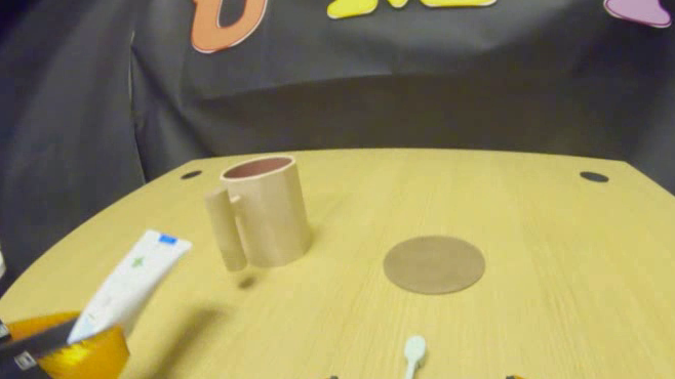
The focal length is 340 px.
From where the picture was taken, the desktop at (640, 294) is about 18.1 cm away.
From where the picture was taken, the coaster at (434, 263) is about 29.2 cm away.
From where the picture was taken, the surface at (447, 247) is about 31.4 cm away.
From where the picture was taken, the surface at (406, 320) is about 22.8 cm away.
From where the picture was taken, the surface at (637, 190) is about 38.3 cm away.
From where the picture was taken, the surface at (532, 175) is about 48.1 cm away.
